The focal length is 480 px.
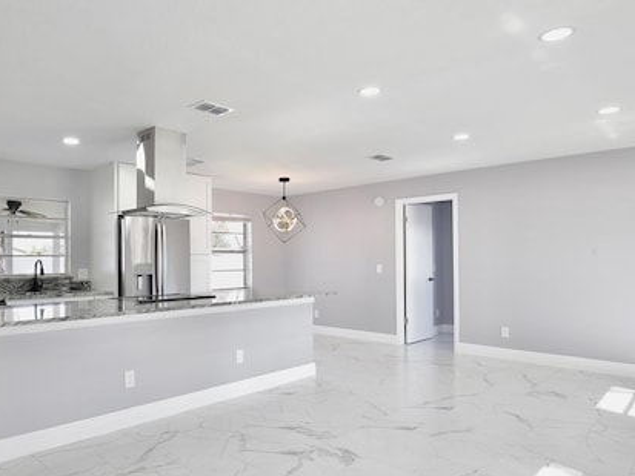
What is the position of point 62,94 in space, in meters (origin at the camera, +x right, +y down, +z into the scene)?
(-1.72, -0.97, 3.01)

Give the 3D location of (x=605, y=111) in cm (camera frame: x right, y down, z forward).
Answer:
(218, -98, 404)

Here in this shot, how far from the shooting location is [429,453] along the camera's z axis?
3.16m

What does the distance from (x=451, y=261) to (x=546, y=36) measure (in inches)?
241

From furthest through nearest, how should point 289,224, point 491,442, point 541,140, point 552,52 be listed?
1. point 289,224
2. point 541,140
3. point 491,442
4. point 552,52

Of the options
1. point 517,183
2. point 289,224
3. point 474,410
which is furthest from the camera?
point 289,224

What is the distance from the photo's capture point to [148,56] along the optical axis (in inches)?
99.3

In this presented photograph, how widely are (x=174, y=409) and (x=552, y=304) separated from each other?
439 centimetres

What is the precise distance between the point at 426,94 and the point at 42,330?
3041 millimetres

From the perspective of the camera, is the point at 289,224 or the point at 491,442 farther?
the point at 289,224

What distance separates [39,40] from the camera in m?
2.24

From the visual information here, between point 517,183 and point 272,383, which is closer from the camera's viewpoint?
point 272,383

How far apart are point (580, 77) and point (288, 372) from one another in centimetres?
340

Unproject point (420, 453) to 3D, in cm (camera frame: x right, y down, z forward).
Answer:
(63, 138, 316)

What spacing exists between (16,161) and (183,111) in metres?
2.81

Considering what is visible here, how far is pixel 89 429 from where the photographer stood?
3170 mm

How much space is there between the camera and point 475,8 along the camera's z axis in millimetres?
2276

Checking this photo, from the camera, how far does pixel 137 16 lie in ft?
6.85

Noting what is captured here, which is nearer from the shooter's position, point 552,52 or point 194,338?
point 552,52

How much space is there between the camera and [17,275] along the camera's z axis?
4992 millimetres

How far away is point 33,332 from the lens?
9.53ft

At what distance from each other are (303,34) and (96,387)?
8.88 ft

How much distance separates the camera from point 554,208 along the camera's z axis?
586 centimetres
